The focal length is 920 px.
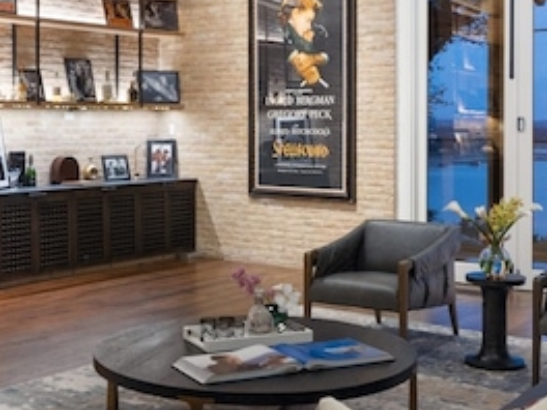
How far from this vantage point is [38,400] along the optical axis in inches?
173

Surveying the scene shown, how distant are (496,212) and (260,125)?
383 centimetres

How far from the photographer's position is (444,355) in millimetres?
5351

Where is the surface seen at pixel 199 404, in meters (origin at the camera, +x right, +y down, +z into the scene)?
(-0.27, 0.71, 3.35)

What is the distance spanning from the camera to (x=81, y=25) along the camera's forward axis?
7.88 metres

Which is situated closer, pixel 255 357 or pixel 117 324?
pixel 255 357

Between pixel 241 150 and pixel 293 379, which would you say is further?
pixel 241 150

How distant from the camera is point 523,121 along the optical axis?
7.16m

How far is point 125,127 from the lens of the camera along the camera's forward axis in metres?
8.86

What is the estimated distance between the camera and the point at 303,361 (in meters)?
3.57

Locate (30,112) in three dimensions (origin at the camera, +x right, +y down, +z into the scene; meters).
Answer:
(-2.13, -0.81, 7.91)

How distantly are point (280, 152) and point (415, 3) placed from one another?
6.04 ft

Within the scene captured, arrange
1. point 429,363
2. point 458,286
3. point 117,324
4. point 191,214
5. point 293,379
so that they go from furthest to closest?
point 191,214 → point 458,286 → point 117,324 → point 429,363 → point 293,379

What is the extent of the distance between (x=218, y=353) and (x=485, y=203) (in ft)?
13.6

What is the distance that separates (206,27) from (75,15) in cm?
128

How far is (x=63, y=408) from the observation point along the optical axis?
14.0 ft

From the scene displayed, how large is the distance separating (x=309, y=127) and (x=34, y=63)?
8.23 ft

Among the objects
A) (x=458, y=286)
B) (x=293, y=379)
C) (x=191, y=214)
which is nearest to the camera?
(x=293, y=379)

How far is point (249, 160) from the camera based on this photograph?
8.62 m

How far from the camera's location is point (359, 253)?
6012mm

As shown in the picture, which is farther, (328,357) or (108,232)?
(108,232)

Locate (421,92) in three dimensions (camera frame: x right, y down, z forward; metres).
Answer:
(1.23, -0.95, 7.62)

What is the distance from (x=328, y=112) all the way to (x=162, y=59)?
2066 millimetres
